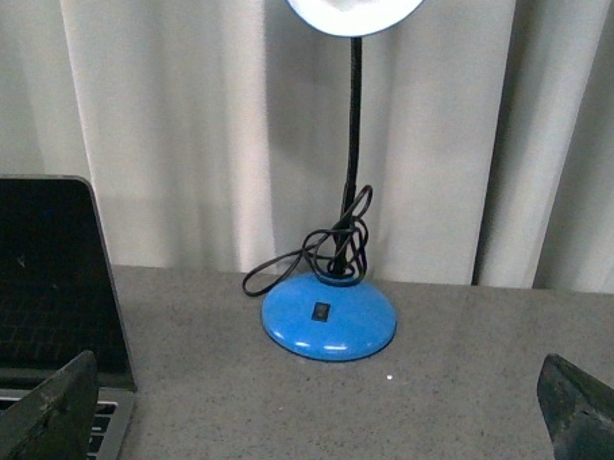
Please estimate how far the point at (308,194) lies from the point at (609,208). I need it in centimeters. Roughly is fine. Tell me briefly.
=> Around 32 centimeters.
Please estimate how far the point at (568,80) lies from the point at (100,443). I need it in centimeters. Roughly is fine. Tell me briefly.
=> Around 52 centimeters.
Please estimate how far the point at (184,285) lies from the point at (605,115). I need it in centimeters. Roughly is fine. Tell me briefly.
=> Around 48 centimeters.
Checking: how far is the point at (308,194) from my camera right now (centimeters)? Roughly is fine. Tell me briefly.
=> 62 centimeters, roughly.
